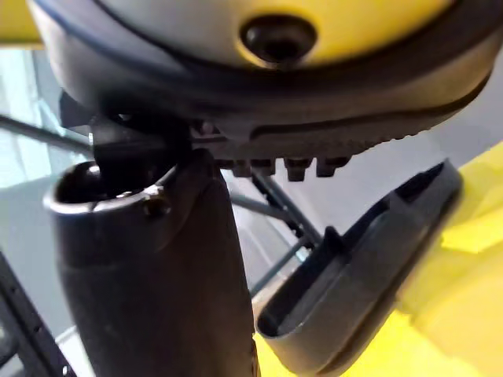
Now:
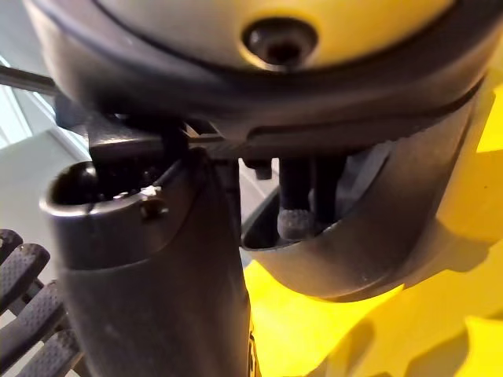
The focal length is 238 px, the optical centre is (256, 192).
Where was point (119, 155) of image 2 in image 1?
on the gripper
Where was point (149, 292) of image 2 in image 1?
on the gripper
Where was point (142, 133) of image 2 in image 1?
on the gripper
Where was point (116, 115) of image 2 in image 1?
on the gripper
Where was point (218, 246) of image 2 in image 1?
on the gripper
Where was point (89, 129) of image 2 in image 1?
on the gripper
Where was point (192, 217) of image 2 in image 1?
on the gripper
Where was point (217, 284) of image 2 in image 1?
on the gripper
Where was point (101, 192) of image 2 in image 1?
on the gripper
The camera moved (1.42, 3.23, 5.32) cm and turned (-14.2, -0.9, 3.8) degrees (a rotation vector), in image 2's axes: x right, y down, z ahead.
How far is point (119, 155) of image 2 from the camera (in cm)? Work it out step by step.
Match in image 1: it moves with the camera, so can't triangulate
Estimated depth ≈ 6.0 cm
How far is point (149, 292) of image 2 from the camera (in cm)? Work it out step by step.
Match in image 1: it moves with the camera, so can't triangulate
Estimated depth ≈ 5.3 cm
